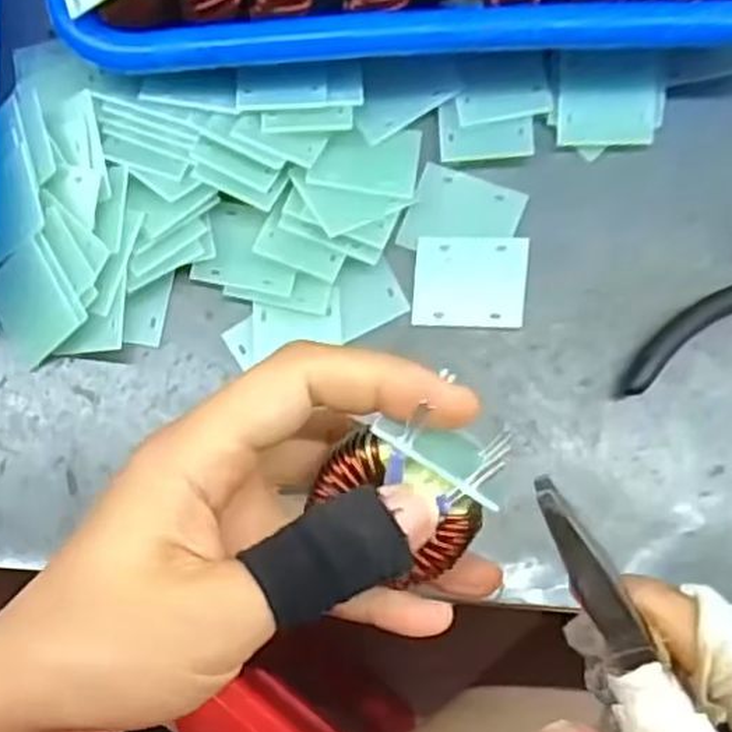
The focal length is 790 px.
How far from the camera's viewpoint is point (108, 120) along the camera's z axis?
0.27m

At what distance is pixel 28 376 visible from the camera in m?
0.27

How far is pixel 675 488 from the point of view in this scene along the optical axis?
0.945ft

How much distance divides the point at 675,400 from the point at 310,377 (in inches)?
5.84

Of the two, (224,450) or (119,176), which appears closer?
(224,450)

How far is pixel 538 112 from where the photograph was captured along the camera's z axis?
0.31 m

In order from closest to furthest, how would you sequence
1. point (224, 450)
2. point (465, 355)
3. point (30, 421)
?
point (224, 450) → point (30, 421) → point (465, 355)

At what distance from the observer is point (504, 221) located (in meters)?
0.30

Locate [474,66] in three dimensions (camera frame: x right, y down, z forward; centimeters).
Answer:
(2.7, -9.2, 30.8)

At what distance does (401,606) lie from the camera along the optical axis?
0.677 feet

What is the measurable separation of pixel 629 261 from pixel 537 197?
0.04 meters

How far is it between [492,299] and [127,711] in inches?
7.26

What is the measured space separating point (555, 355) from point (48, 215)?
17.4 cm

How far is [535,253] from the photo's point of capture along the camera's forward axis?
298mm

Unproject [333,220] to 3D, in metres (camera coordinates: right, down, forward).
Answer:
(-0.016, -0.044, 0.281)

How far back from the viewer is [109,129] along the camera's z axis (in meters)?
0.27

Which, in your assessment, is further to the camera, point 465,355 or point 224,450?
point 465,355

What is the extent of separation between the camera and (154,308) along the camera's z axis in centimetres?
27.7

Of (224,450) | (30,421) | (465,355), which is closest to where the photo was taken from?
(224,450)

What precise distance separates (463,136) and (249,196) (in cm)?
7.4

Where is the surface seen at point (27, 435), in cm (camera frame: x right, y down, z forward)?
(-11.9, 2.3, 26.0)

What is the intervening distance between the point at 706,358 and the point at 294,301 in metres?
0.13
